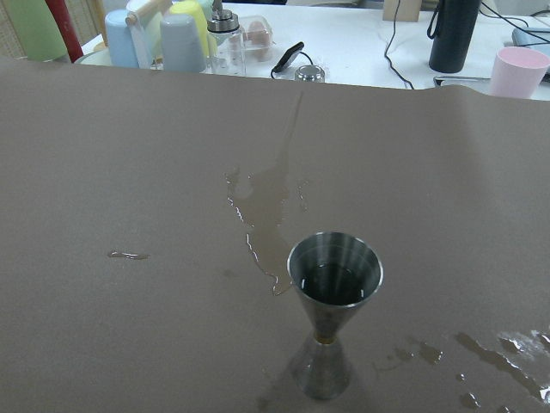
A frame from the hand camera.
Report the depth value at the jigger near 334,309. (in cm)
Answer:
Looks like 18.3 cm.
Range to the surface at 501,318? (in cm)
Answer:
30.4 cm, roughly.
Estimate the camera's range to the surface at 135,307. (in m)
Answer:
Somewhere near 0.322 m.
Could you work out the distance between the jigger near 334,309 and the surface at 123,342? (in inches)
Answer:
I'd say 7.5 in.
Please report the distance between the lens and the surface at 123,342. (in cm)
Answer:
About 29.9 cm.
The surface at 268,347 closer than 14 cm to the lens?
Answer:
No.
